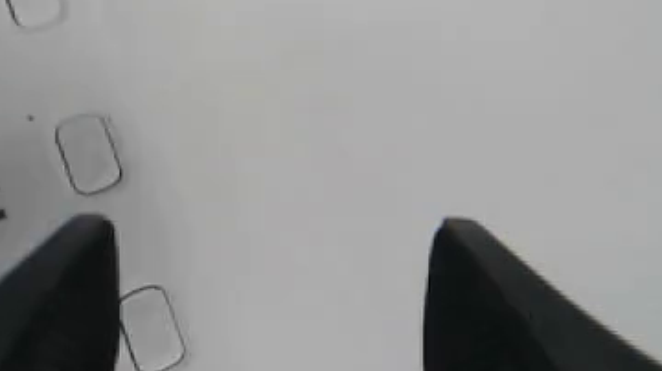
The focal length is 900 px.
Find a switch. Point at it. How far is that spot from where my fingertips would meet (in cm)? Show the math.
Where the fingertips would meet: pixel (274, 331), depth ≈ 12.0 cm
Switch: pixel (83, 136), depth ≈ 20.9 cm
Ahead = object depth − fingertip depth = 20.9 − 12.0 = 8.9 cm
Right of the fingertips ≈ -4.3 cm
Down from the fingertips ≈ -2.0 cm
Distance = √(ahead² + right² + down²) = √(8.9² + (-4.3)² + (-2.0)²) = 10.1 cm
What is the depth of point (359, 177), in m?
0.24
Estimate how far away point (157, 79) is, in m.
0.24
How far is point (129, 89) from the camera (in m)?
0.21
